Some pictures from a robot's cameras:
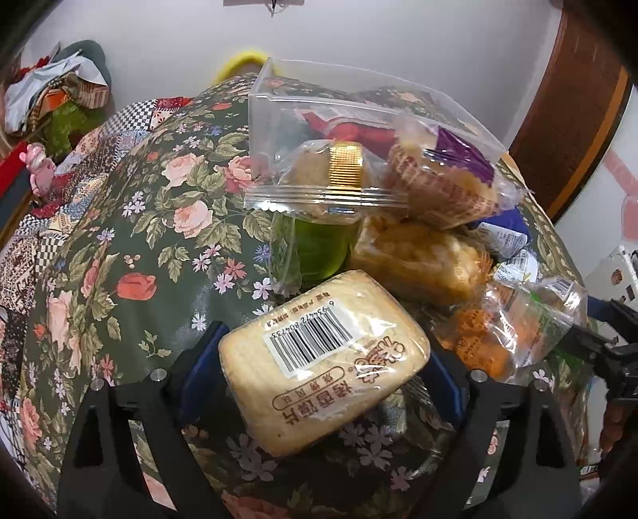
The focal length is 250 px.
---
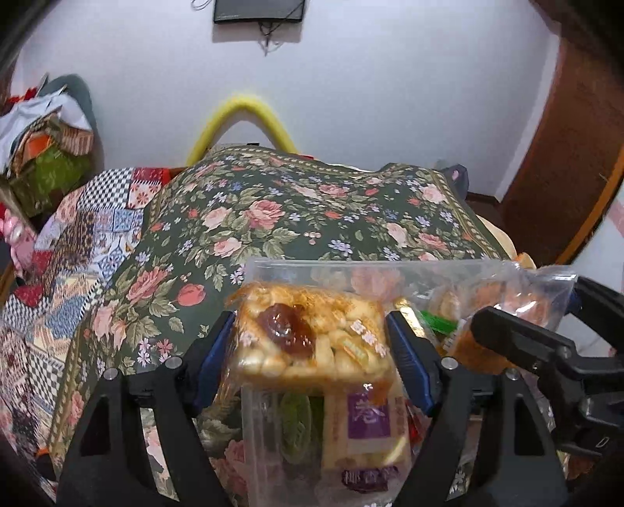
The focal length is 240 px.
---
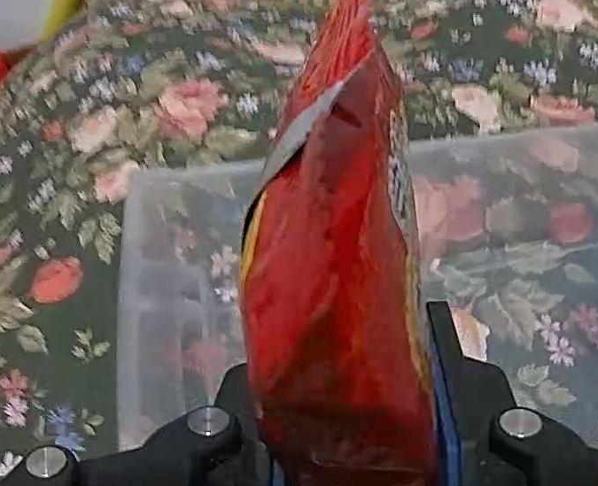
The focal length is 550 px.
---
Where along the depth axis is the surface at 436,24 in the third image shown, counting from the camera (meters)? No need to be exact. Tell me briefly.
Close to 0.45 meters.
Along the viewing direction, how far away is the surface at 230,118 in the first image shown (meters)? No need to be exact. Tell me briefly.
About 0.26 meters from the camera.
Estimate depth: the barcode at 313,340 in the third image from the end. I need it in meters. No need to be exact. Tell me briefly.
0.09 meters, roughly.
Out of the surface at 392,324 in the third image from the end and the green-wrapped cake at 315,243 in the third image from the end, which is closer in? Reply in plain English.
The surface at 392,324 in the third image from the end, it seems.
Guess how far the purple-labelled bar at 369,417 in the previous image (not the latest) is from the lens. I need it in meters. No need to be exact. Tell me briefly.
Looks like 0.10 meters.
